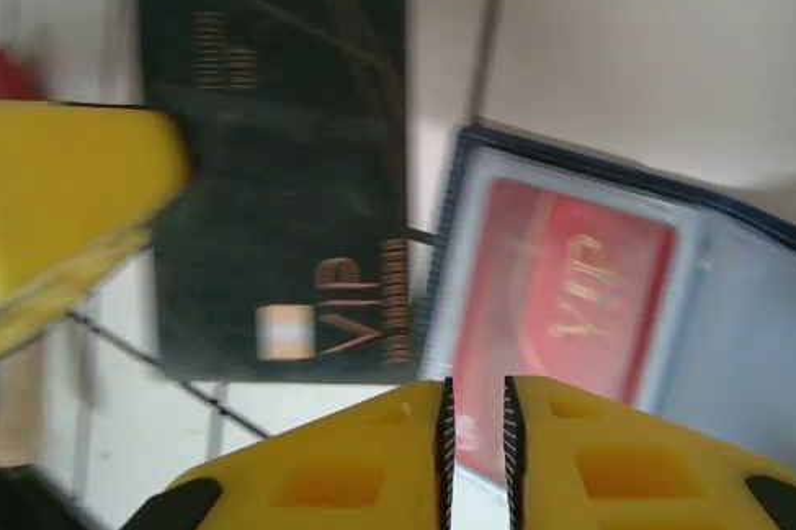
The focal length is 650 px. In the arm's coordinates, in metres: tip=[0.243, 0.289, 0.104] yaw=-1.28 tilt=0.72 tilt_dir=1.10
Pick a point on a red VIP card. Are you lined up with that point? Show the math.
Red VIP card: pixel (569, 269)
Where the gripper would land if lowered vertically: (651, 311)
Offset right in the picture ≈ -0.021 m
Offset up in the picture ≈ 0.009 m
Picture right, in the arm's axes = (cos(yaw), sin(yaw)) = (cos(-1.28), sin(-1.28)) = (0.287, -0.958)
Picture up, in the arm's axes = (-sin(yaw), cos(yaw)) = (0.958, 0.287)
Move = offset right · picture right + offset up · picture up = -0.021 · (0.287, -0.958) + 0.009 · (0.958, 0.287) = (0.003, 0.023) m
New position = tip + move = (0.243, 0.289) + (0.003, 0.023) = (0.246, 0.312) m
Distance to move = √(0.003² + 0.023²) = 0.023 m
Lined up (within 0.02 m)? 0.023 ≥ 0.02, so no
